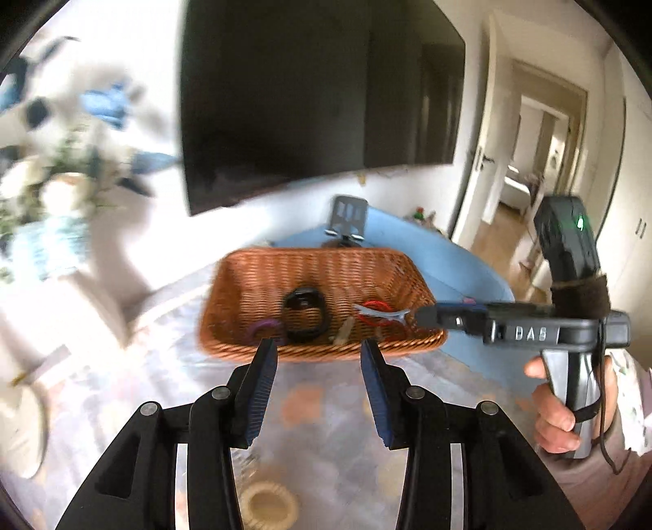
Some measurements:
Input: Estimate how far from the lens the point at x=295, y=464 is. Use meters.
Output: 0.201
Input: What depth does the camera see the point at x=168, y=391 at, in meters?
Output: 0.242
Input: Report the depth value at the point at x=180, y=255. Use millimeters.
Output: 372
